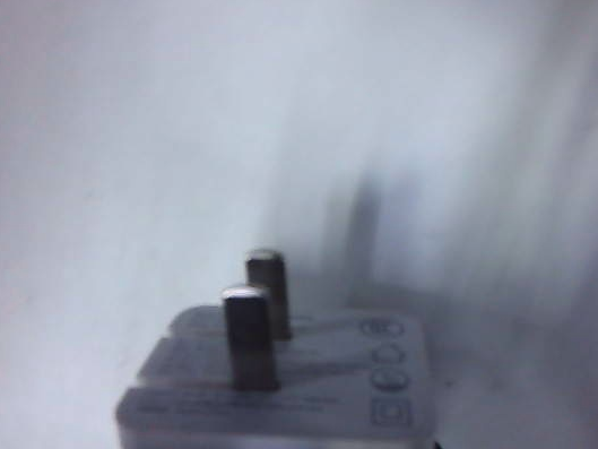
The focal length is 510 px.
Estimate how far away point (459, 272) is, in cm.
9.9
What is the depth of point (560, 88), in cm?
8.7
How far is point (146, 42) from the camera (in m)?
0.10
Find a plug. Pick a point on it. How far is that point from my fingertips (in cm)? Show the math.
Where the fingertips would meet: pixel (294, 431), depth ≈ 9.6 cm
Plug: pixel (259, 403), depth ≈ 7.0 cm
Forward = object depth − fingertip depth = 7.0 − 9.6 = -2.6 cm
Right of the fingertips ≈ -0.2 cm
Down from the fingertips ≈ -1.4 cm
Distance = √(forward² + right² + down²) = √((-2.6)² + (-0.2)² + (-1.4)²) = 3.0 cm
